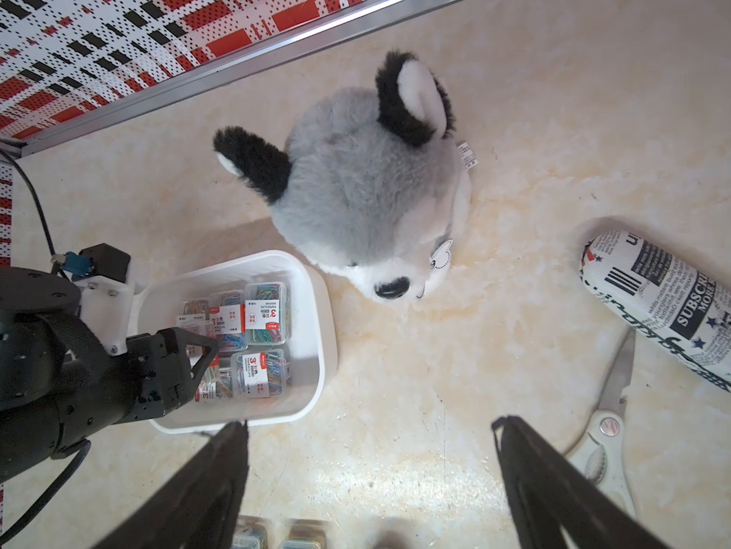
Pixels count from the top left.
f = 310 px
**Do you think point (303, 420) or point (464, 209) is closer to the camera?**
point (464, 209)

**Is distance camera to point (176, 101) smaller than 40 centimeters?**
no

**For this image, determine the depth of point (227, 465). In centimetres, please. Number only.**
8.5

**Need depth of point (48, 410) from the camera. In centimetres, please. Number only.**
21.0

